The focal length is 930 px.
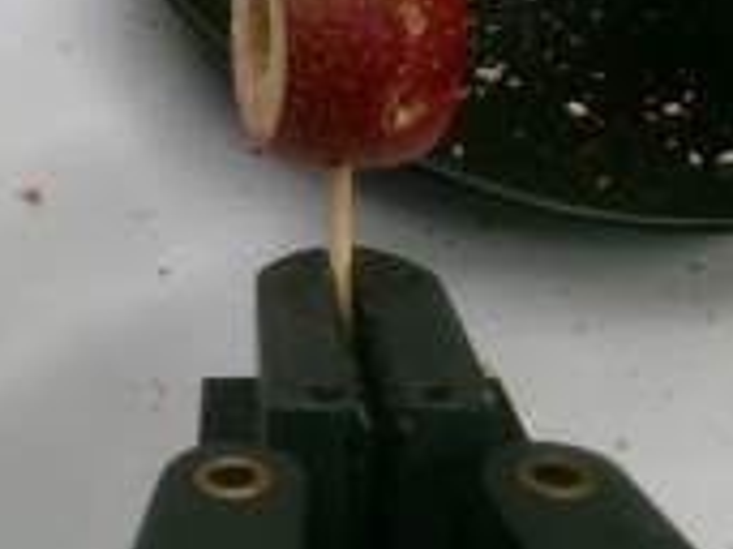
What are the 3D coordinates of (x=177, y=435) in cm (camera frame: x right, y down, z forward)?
(-3.3, 2.8, 15.8)

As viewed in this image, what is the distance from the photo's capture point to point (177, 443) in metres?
0.16

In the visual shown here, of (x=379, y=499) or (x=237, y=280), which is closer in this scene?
(x=379, y=499)

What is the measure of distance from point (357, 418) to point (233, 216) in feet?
0.39

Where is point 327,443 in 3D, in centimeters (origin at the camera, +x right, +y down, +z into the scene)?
(-0.3, 1.4, 7.8)

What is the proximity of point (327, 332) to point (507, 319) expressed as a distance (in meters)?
0.11

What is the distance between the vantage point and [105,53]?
21.4 cm

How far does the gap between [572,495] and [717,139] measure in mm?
169

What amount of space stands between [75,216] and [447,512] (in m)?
0.13

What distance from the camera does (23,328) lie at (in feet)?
0.54

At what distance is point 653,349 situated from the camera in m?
0.20

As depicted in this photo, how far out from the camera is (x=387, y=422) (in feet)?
0.27

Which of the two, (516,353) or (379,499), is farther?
(516,353)

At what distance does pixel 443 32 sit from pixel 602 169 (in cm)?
12.5

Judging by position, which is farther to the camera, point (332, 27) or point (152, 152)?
point (152, 152)

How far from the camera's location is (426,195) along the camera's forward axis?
208 millimetres

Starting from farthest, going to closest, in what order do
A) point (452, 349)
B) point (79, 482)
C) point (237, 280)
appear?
point (237, 280)
point (79, 482)
point (452, 349)

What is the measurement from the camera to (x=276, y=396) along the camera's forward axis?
7.9 centimetres

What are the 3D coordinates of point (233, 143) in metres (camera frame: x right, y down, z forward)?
(-0.030, -0.029, 0.205)

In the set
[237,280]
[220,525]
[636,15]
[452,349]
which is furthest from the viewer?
[636,15]

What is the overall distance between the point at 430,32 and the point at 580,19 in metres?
0.18

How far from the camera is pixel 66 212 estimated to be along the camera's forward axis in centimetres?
18.2

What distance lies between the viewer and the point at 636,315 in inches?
7.88
